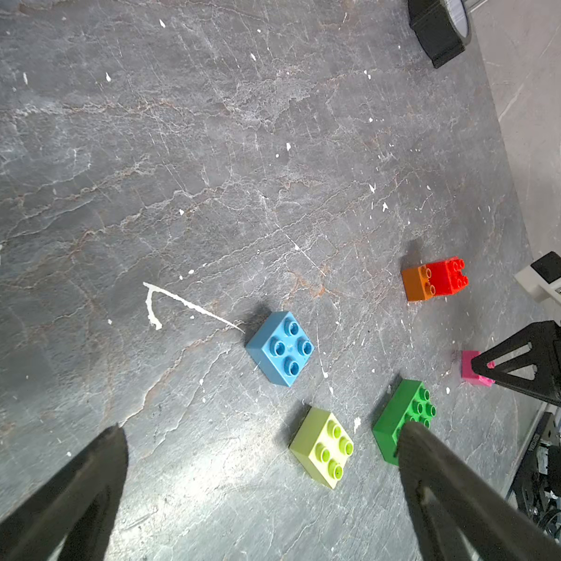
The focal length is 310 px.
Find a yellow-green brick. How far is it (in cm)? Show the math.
Position in the image: (322, 447)
Opposite edges: (297, 432), (347, 459)
Apparent span = √((347 − 297)² + (459 − 432)²) = 57 px
Real span ≈ 3.7 cm
Depth = focal length × real span ÷ apparent span = 310 × 3.7 ÷ 57 = 20.1 cm
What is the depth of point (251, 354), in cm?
20.0
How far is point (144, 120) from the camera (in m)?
0.183
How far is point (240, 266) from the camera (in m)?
0.208
